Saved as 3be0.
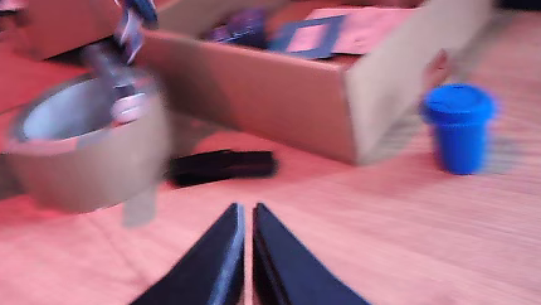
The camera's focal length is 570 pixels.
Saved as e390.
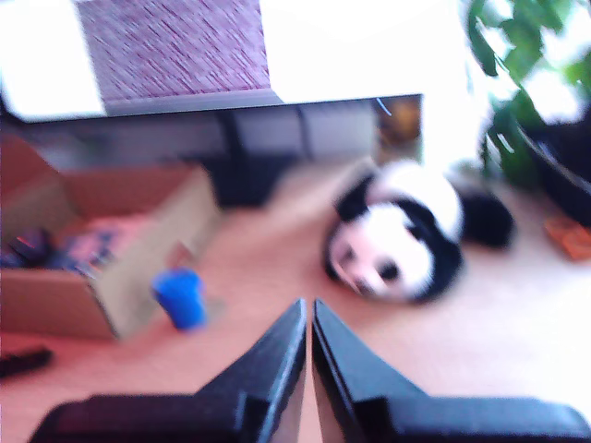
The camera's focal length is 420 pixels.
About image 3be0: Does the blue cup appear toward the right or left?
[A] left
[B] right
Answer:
B
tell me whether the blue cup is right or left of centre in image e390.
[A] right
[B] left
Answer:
B
